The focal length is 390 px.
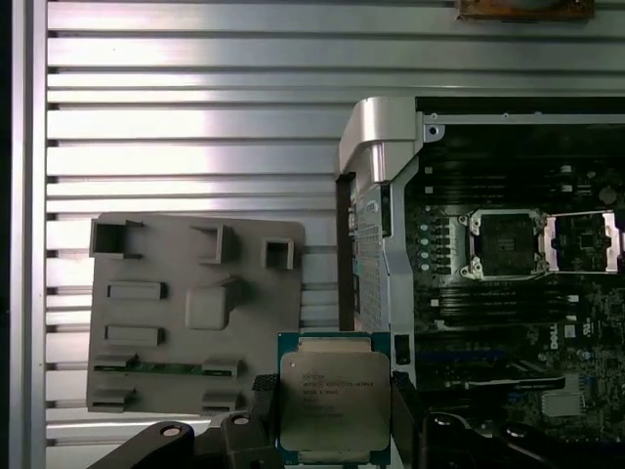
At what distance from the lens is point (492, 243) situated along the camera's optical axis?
0.408 metres

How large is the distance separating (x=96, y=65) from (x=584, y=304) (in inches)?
23.23

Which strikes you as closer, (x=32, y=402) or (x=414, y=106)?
(x=414, y=106)

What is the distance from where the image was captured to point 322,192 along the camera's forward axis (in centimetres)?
42.6

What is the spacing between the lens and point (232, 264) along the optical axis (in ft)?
1.359

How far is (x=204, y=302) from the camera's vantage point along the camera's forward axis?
272 mm

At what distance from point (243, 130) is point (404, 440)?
0.366 metres

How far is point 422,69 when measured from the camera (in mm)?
436

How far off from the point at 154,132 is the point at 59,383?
11.30 inches

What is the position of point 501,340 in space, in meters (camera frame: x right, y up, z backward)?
(0.202, -0.108, -0.407)

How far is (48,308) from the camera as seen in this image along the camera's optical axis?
1.348 feet

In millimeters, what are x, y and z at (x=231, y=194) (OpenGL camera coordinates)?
(-85, 47, -422)

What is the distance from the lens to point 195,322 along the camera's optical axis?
0.892 feet

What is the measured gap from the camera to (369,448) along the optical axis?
0.484ft

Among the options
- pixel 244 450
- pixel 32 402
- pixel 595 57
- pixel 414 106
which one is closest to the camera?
pixel 244 450

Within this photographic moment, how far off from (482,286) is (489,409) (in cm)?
12.8

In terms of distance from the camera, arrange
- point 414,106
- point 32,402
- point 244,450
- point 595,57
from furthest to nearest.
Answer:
point 595,57 > point 32,402 > point 414,106 > point 244,450

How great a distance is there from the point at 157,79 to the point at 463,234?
14.61 inches

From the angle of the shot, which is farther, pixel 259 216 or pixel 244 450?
pixel 259 216

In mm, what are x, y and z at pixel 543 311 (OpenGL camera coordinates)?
(246, -77, -406)

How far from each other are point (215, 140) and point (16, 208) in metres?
0.225

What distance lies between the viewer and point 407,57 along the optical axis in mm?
435

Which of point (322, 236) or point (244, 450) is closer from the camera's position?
point (244, 450)
